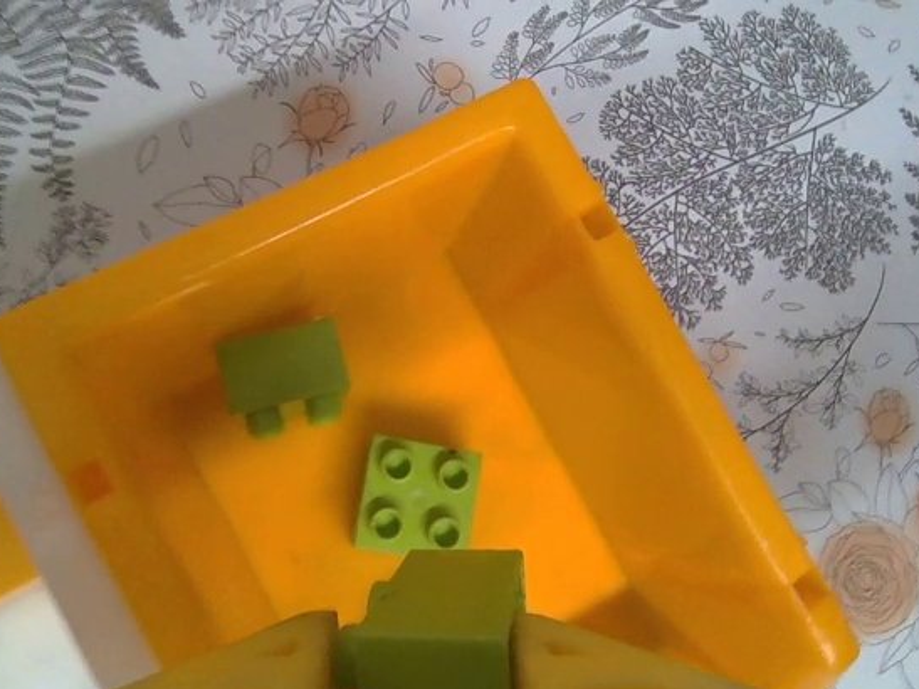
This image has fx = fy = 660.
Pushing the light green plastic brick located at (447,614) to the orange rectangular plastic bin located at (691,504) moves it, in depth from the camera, farther
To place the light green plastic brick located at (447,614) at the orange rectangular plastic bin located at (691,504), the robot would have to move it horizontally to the right in the image.
